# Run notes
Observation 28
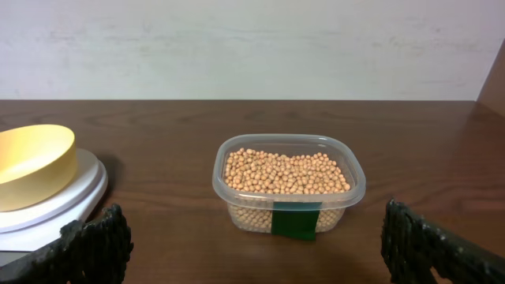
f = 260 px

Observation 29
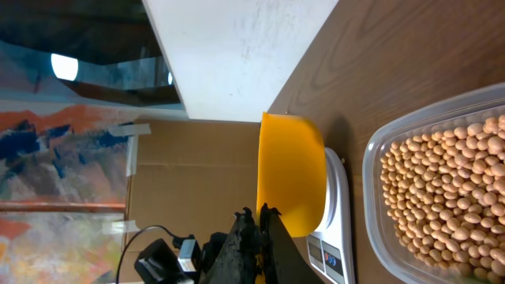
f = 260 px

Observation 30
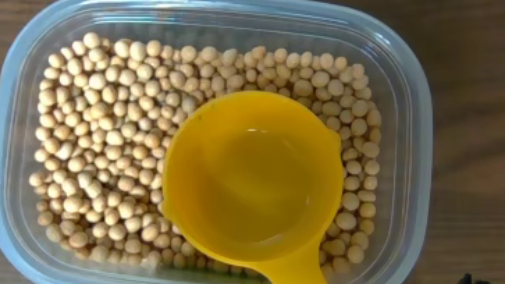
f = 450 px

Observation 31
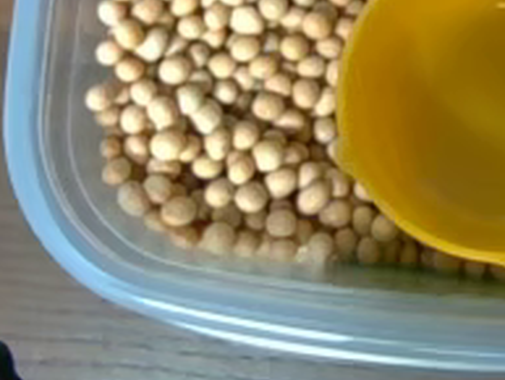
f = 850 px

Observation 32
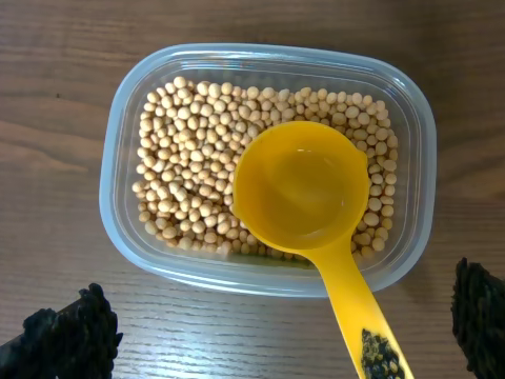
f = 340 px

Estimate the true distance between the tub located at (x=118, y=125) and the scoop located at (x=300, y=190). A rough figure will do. roughly 0.10 m
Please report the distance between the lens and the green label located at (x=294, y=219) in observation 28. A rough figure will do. roughly 0.26 m
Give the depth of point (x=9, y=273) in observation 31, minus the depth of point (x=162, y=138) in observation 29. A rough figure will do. -0.97 m
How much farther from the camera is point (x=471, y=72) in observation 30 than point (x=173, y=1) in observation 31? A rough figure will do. 0.06 m
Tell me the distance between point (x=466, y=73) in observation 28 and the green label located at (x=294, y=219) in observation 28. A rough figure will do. roughly 0.60 m
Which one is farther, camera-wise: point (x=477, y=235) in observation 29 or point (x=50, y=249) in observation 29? point (x=50, y=249) in observation 29
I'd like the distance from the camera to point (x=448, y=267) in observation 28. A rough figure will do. roughly 0.06 m
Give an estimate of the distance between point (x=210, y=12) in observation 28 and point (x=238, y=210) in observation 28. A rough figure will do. roughly 0.42 m
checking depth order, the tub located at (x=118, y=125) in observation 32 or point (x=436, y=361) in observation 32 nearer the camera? the tub located at (x=118, y=125) in observation 32
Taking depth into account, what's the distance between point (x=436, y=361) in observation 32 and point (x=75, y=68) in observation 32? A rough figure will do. roughly 0.32 m
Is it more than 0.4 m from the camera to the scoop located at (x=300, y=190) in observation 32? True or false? false
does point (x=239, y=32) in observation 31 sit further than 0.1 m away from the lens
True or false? true
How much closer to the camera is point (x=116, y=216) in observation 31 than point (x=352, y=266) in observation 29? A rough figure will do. 0.18 m
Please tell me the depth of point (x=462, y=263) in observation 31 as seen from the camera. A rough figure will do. roughly 0.18 m
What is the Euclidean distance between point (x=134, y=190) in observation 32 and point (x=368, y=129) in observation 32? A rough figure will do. roughly 0.13 m
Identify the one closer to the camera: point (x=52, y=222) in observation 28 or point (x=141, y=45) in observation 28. point (x=52, y=222) in observation 28
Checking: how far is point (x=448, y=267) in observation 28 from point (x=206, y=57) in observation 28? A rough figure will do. roughly 0.56 m
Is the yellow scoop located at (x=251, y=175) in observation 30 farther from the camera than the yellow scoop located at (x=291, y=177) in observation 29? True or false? true
